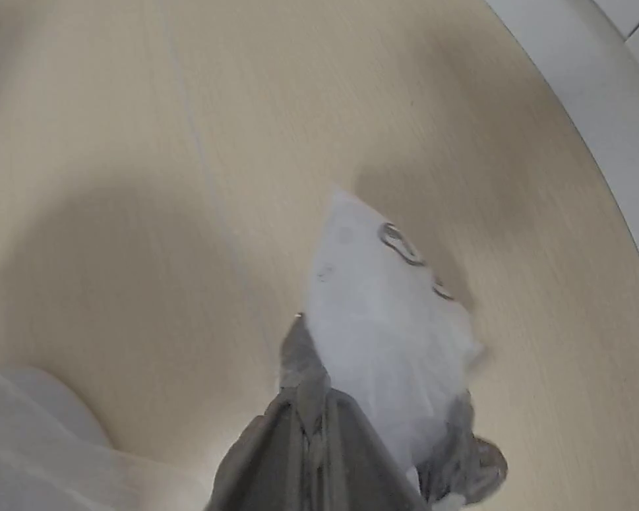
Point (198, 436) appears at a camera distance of 21 centimetres.
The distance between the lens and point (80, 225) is 23 centimetres.
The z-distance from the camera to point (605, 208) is 20 centimetres.
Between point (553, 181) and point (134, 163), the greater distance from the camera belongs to point (134, 163).
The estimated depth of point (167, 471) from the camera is 21 centimetres.
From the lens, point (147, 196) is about 23 centimetres away.
